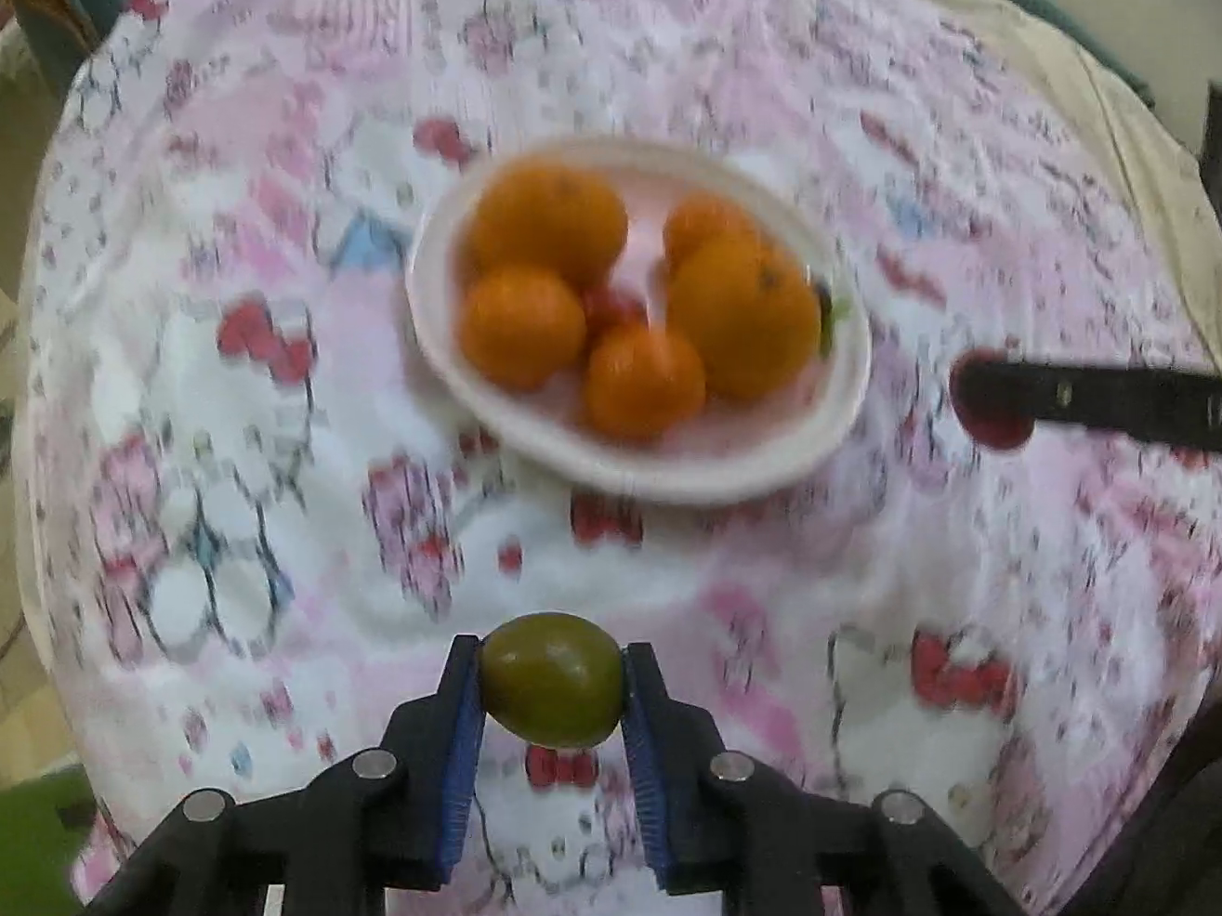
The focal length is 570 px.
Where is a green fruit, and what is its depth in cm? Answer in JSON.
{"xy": [548, 669], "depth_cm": 10.3}
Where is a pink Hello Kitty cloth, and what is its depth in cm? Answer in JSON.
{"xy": [269, 522], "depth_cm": 17.3}
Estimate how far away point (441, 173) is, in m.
0.25
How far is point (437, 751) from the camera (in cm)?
8.0
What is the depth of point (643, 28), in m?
0.33
